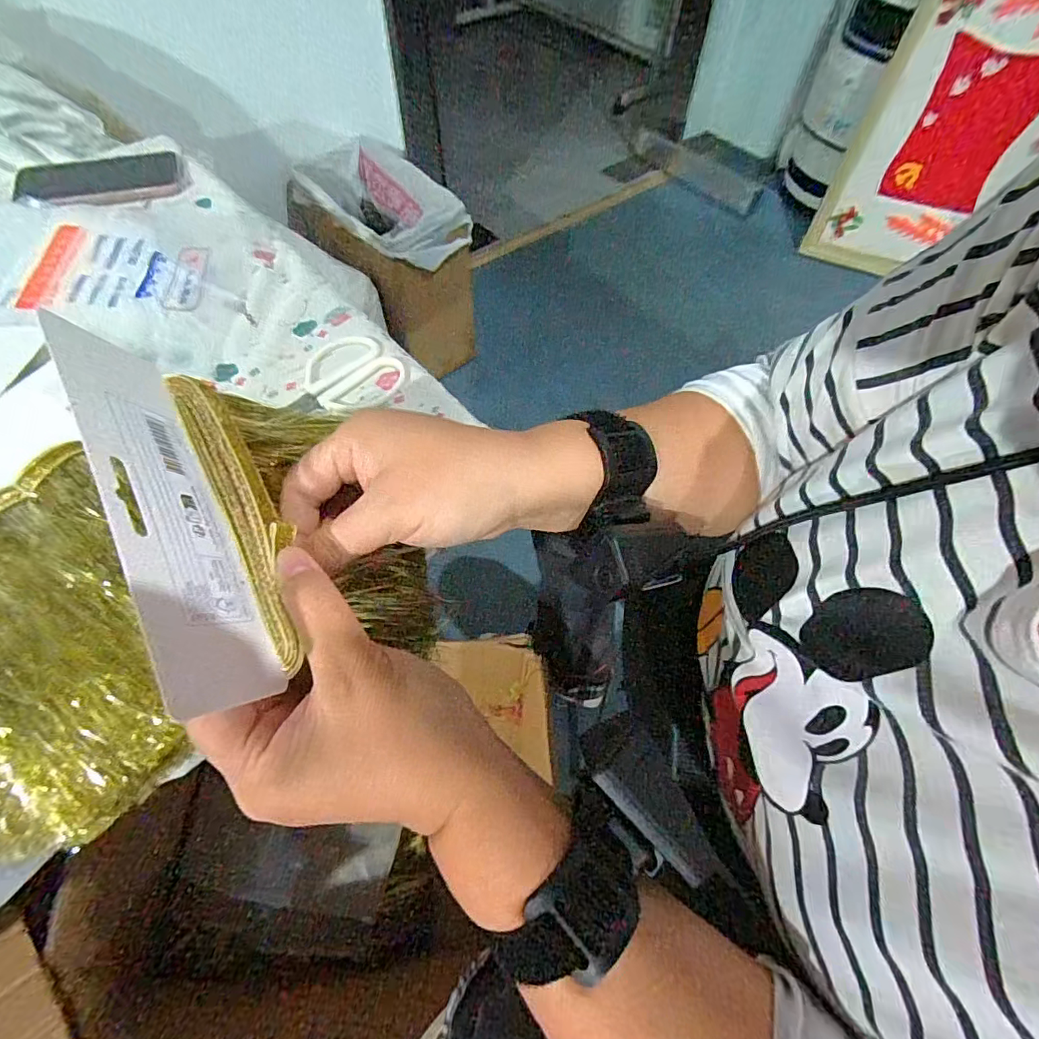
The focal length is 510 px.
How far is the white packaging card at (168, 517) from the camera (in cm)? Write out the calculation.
Edge pixels: (52, 313), (184, 725)
Actual span ≈ 16.6 cm
Apparent span = sqrt((184 - 52)^2 + (725 - 313)^2) = 433 px
Depth = focal length * actual span / apparent span = 510 * 16.6 / 433 = 19.6 cm
